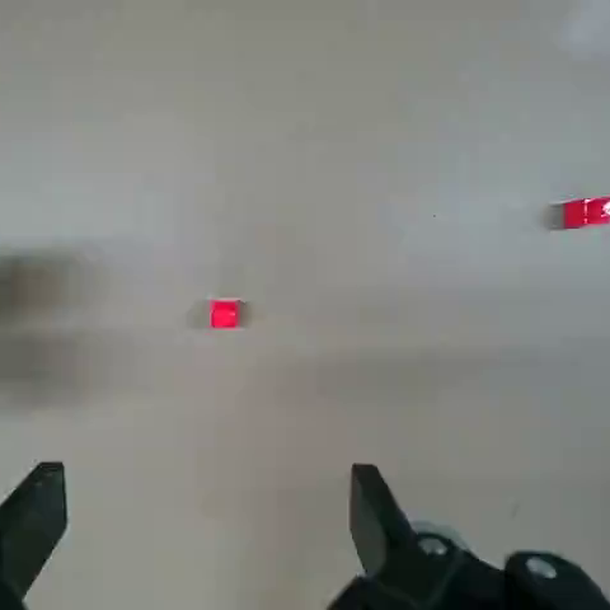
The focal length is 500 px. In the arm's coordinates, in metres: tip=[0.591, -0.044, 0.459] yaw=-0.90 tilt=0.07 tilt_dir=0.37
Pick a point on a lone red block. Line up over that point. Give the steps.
Lone red block: pixel (226, 314)
Spot straight below the gripper: (228, 332)
Gap right in the image ~ -0.002 m
Gap up in the image ~ 0.023 m
Image right, in the arm's axes = (cos(yaw), sin(yaw)) = (cos(-0.90), sin(-0.90)) = (0.622, -0.783)
Image up, in the arm's axes = (-sin(yaw), cos(yaw)) = (0.783, 0.622)
Move = gap right * image right + gap up * image up = -0.002 * (0.622, -0.783) + 0.023 * (0.783, 0.622) = (0.017, 0.016) m
Goal = tip + move = (0.591, -0.044) + (0.017, 0.016) = (0.608, -0.028) m
Length of the move = sqrt(0.017**2 + 0.016**2) = 0.023 m
Lined up before the move (within 0.02 m)? 0.023 >= 0.02, so no
